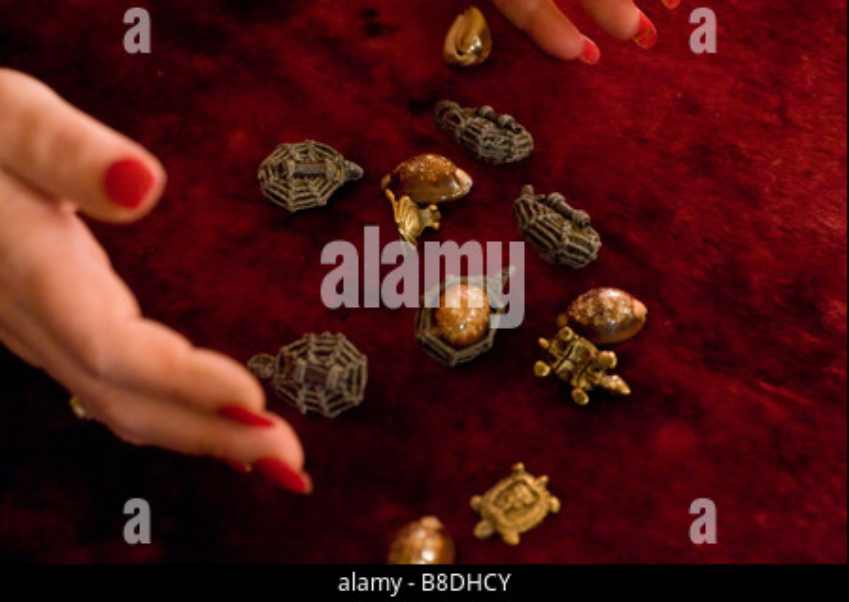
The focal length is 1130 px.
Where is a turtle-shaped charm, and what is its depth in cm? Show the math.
Location: (316, 374)
Endpoints: (248, 365), (366, 380)
Apparent size = sqrt((366 - 248)^2 + (380 - 365)^2) = 119 px
Actual size ≈ 3.7 cm
Depth = focal length * actual size / apparent size = 1130 * 3.7 / 119 = 35.1 cm
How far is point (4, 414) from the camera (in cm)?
35.5
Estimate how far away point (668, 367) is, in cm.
36.3
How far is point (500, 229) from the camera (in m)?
0.394
